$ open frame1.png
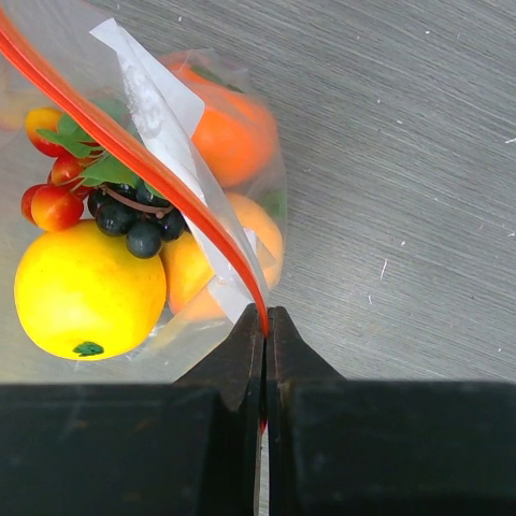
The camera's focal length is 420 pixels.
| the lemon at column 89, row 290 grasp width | 7.4 centimeters |
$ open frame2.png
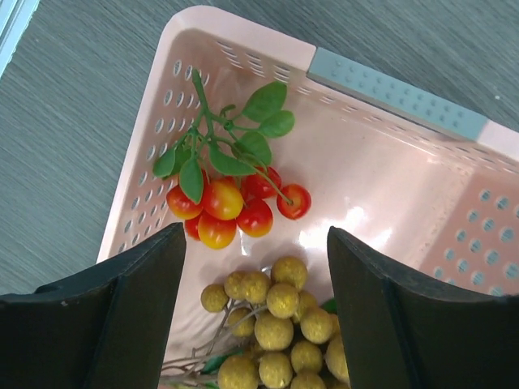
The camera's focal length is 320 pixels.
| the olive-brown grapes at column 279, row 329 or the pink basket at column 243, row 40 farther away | The olive-brown grapes |
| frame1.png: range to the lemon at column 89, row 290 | 20.8 centimeters |
